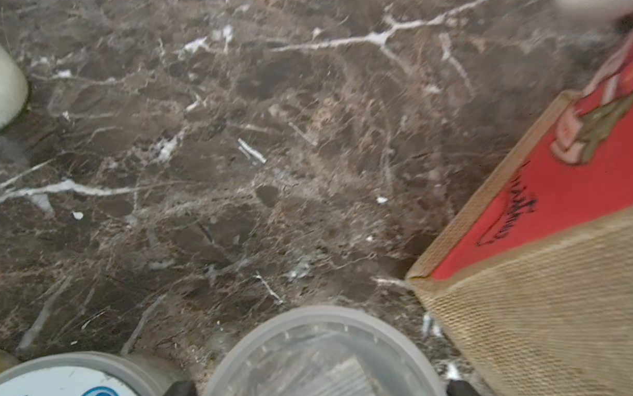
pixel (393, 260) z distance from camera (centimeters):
25
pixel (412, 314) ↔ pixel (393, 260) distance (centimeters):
4
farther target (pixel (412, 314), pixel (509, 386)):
pixel (412, 314)
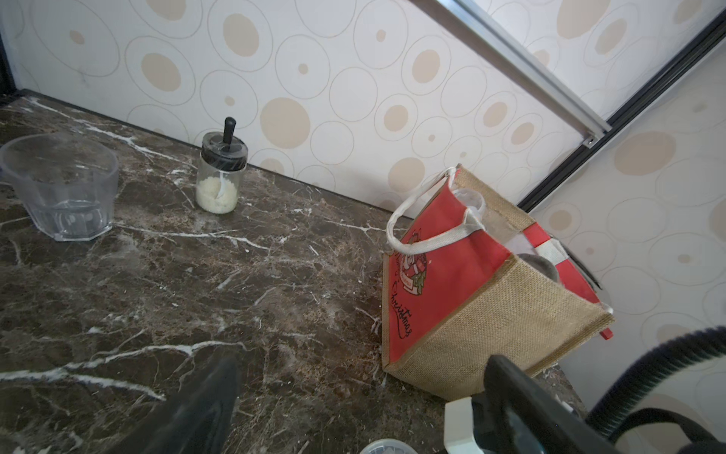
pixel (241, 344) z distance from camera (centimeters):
32
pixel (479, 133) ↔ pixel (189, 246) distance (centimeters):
67
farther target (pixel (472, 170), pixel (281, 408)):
pixel (472, 170)
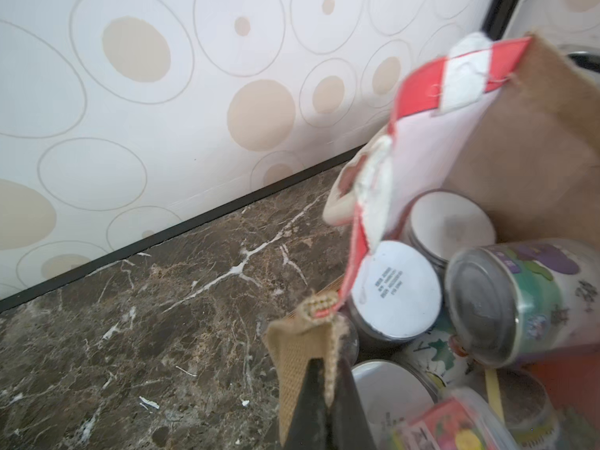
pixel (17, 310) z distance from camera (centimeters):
38
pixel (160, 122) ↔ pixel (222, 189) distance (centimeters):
13
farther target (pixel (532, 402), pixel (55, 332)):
pixel (55, 332)
